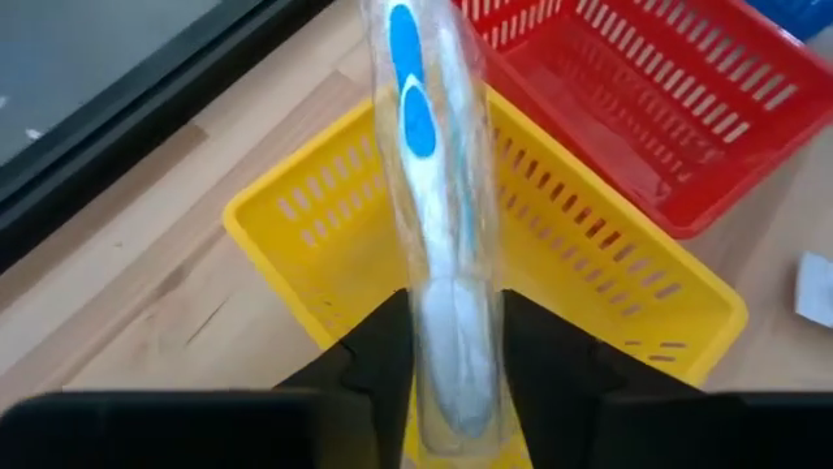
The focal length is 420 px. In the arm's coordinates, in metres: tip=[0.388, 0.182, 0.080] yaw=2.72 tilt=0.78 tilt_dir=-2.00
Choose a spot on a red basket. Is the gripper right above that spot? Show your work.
Red basket: at (625, 98)
Going straight down, the gripper lands at: (459, 312)
Gap right in the image ~ 0.107 m
Gap up in the image ~ 0.142 m
Image right, in the arm's axes = (cos(yaw), sin(yaw)) = (cos(2.72), sin(2.72)) = (-0.912, 0.409)
Image up, in the arm's axes = (-sin(yaw), cos(yaw)) = (-0.409, -0.912)
Move = gap right * image right + gap up * image up = 0.107 * (-0.912, 0.409) + 0.142 * (-0.409, -0.912) = (-0.156, -0.086) m
Target = tip + move = (0.388, 0.182) + (-0.156, -0.086) = (0.232, 0.096) m
Length of the move = sqrt((-0.156)**2 + (-0.086)**2) = 0.178 m
Lined up (within 0.02 m)? 0.178 >= 0.02, so no
